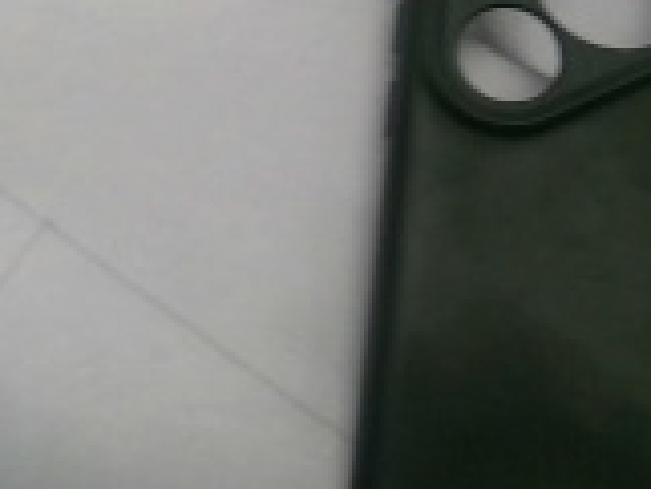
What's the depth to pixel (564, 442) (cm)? Depth: 14.2 cm.
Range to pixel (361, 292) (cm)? Maybe 15.3 cm.
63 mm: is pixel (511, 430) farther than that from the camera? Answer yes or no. Yes
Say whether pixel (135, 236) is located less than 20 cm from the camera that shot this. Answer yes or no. Yes
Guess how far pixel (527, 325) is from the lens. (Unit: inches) It's 5.7 in away.
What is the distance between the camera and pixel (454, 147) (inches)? 5.8 in or so.
